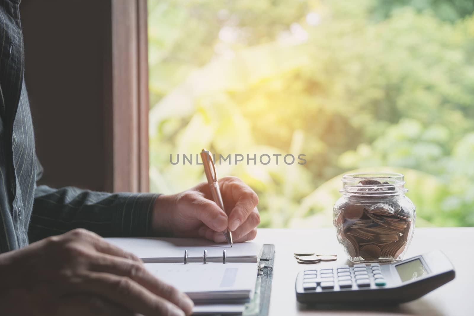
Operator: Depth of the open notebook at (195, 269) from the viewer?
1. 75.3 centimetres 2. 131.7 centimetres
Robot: 1
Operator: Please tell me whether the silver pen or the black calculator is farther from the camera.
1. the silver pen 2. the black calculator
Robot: 1
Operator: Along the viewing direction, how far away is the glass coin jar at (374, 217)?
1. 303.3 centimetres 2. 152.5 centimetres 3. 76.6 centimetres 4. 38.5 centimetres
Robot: 3
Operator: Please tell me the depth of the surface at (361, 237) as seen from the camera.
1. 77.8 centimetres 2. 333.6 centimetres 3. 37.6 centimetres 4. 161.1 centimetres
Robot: 1
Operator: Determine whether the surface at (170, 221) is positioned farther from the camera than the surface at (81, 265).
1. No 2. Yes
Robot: 2
